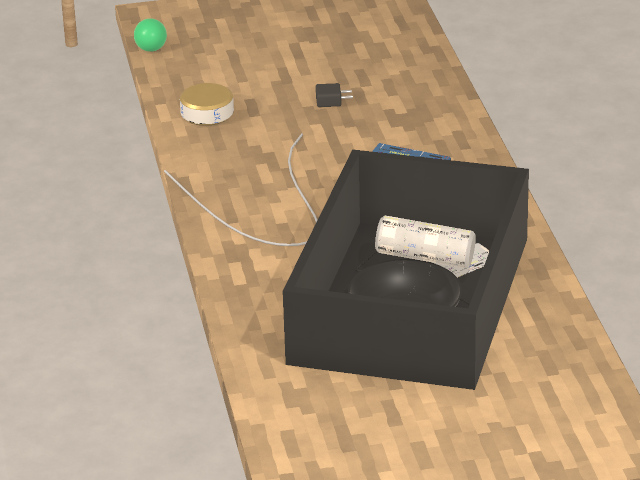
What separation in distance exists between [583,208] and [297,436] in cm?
173.6

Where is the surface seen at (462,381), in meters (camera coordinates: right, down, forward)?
(0.188, 0.187, 3.106)

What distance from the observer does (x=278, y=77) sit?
385.5cm

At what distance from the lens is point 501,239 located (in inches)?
125.83

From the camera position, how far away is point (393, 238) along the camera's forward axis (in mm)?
3271

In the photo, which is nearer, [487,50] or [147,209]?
[147,209]

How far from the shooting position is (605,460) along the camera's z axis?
117.06 inches

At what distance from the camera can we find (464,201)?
3395mm

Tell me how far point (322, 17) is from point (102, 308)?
2.449ft

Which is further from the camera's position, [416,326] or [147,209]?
[147,209]

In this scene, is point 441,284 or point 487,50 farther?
point 487,50

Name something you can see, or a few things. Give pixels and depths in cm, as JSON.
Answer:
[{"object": "ball", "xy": [150, 35], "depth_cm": 390.7}, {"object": "plug", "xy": [330, 95], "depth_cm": 375.2}]

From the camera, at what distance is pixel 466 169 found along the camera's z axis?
336.5 centimetres

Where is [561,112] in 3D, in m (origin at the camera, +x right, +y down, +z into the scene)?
(0.512, -0.270, 4.976)

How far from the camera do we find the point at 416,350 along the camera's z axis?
10.165 feet

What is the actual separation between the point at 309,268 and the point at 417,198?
0.29 m

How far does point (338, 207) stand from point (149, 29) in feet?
2.42

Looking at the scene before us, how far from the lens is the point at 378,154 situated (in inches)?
133.77
